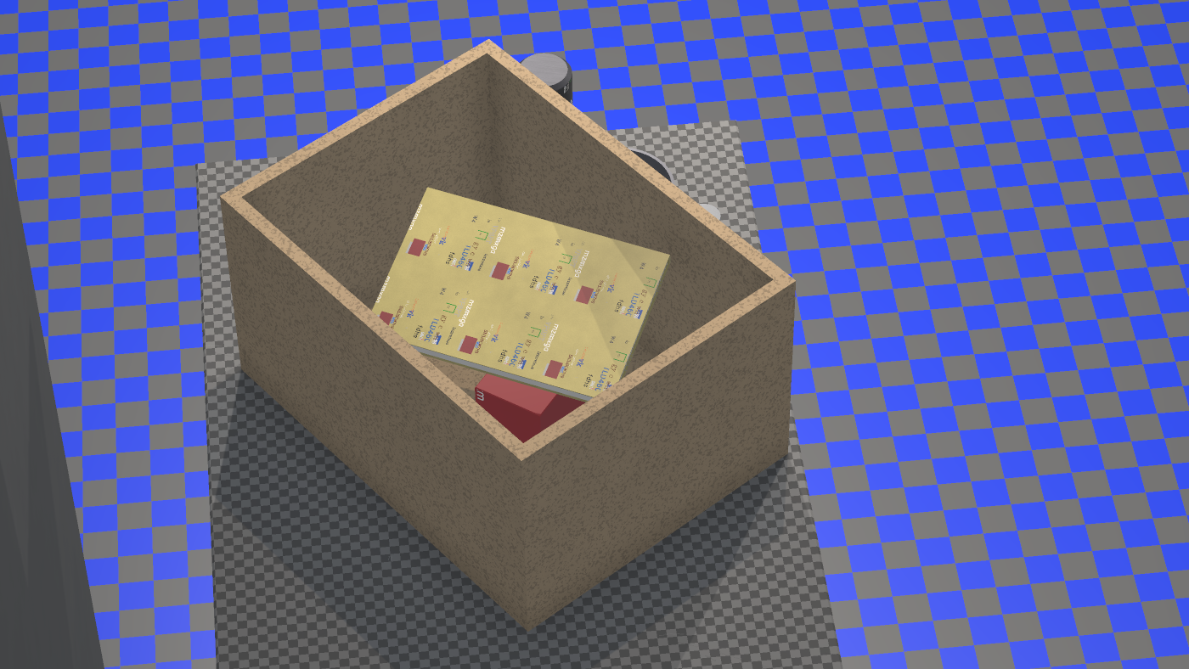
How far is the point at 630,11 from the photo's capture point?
479.2 cm

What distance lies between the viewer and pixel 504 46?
4747 millimetres

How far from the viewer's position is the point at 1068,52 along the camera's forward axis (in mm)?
4727

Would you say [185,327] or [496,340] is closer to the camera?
[496,340]

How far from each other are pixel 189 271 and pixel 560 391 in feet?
5.204

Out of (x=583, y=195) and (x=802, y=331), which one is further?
(x=802, y=331)

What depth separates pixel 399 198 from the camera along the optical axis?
3.159 metres

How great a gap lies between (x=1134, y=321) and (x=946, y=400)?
27.6 cm

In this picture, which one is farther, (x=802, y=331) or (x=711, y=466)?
(x=802, y=331)

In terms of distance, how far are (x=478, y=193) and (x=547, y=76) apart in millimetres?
125

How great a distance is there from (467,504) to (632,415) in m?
0.164

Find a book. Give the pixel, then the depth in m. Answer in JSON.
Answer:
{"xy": [520, 295], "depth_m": 2.998}

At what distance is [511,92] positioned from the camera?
3.126 meters

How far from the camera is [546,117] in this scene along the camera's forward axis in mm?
3098

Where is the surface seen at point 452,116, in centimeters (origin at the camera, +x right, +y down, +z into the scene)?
(-12.7, -19.5, 314.3)

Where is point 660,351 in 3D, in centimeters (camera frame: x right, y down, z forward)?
(5.9, 1.5, 315.2)

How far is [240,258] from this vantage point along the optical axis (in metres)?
3.038

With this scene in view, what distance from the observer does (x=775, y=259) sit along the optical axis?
4.469 meters
